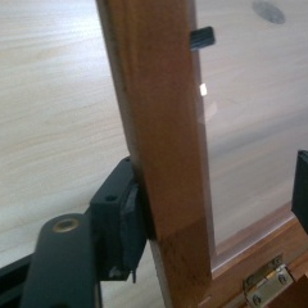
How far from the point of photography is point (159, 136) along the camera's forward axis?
0.068 metres

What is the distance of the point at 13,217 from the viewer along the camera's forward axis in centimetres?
16.2

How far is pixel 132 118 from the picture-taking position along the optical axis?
6.5 centimetres

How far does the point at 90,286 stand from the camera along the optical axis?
5.1 cm

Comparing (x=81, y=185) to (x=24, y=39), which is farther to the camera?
(x=24, y=39)

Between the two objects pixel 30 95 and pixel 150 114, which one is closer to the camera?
pixel 150 114

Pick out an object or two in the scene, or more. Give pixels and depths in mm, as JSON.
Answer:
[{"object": "wooden post", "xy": [159, 146], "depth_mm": 69}, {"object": "brass hinge", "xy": [266, 284], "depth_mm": 100}]

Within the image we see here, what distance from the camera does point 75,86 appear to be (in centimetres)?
21.8

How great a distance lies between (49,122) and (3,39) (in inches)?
3.36

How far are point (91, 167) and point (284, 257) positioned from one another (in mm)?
125

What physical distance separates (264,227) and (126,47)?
88 mm

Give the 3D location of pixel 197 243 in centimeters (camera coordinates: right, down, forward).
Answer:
(1.3, 2.8, 8.5)

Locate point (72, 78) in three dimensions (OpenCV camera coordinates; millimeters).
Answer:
(-60, -57, 221)

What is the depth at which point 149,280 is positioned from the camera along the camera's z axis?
155mm

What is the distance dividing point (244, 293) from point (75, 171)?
0.405 ft

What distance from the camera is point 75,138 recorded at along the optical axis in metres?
0.195

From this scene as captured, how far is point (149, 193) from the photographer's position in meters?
0.073

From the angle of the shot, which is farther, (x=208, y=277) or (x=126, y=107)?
(x=208, y=277)
